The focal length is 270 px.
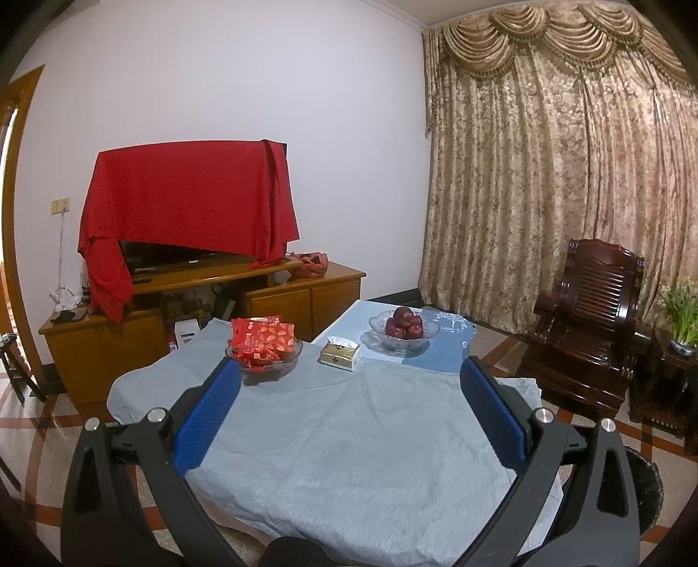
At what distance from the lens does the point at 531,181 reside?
6.108ft

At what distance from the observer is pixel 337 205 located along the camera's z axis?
2.112 metres

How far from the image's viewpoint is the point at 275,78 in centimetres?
146.1

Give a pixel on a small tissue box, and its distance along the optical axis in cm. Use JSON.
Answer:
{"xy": [340, 353], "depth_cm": 86.3}

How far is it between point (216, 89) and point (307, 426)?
193.0 centimetres

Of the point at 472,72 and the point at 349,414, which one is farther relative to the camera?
the point at 472,72

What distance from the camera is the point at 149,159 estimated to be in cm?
97.0

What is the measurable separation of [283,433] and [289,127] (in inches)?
74.49

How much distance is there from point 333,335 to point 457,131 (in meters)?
2.490

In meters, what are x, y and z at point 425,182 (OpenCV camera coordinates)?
(0.822, -1.150, 2.730)

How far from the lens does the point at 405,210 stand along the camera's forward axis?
2628 mm

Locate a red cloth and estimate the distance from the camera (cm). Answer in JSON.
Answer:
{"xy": [188, 196], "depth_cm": 115.5}

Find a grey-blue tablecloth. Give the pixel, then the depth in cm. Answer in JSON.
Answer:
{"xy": [349, 436], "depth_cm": 57.8}

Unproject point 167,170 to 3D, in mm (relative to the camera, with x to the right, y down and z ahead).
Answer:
(-951, -602, 1050)

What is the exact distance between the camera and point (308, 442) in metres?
0.550

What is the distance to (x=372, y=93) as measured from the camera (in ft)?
6.594

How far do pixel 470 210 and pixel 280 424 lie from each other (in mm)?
2506

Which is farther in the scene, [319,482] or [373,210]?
[373,210]

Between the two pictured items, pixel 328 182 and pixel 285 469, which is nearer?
pixel 285 469

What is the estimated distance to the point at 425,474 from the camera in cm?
45.6

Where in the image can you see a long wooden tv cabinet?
[196,314]
